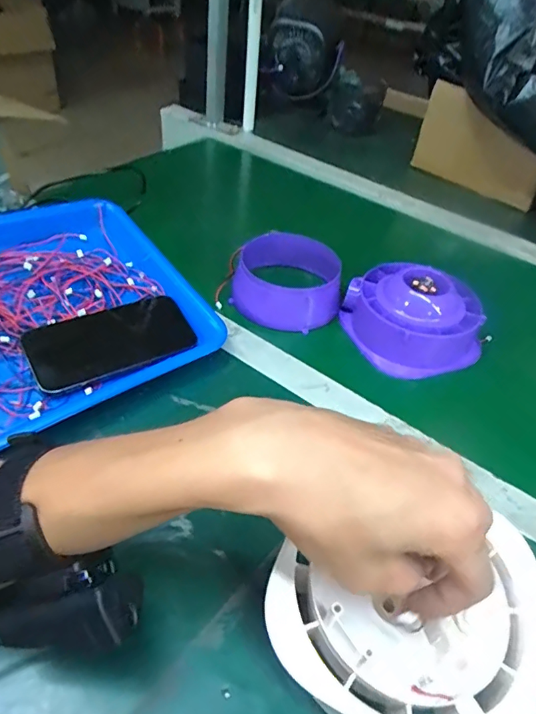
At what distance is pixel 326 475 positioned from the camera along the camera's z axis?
0.605 ft

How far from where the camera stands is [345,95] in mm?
953

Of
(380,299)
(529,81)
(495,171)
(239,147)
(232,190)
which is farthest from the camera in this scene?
(232,190)

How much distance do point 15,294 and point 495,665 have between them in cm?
45.9

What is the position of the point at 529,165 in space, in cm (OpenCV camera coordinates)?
(40.8, -29.9, 74.5)

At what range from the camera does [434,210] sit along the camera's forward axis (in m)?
0.758

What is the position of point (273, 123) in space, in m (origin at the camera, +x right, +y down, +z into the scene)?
(0.011, -0.464, 0.950)

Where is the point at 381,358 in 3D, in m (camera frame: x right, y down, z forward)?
(0.118, 0.001, 0.498)

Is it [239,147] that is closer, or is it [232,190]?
[239,147]

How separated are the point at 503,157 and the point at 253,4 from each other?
46.7 cm

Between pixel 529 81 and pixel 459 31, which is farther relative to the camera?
pixel 459 31

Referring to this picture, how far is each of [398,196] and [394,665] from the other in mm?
675

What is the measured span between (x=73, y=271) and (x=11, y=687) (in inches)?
13.78

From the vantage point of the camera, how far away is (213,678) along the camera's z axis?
0.276 meters

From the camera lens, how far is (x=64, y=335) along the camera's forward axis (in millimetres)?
423

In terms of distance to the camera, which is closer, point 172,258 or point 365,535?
point 365,535

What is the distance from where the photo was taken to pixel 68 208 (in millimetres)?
529

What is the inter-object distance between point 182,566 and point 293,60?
0.986 meters

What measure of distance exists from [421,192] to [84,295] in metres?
0.646

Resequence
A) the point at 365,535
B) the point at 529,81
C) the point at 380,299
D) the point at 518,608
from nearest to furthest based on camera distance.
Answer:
the point at 365,535
the point at 518,608
the point at 380,299
the point at 529,81

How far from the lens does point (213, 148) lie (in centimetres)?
87.3

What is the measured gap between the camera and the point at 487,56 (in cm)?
63.3

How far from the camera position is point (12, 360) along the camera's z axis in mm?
413
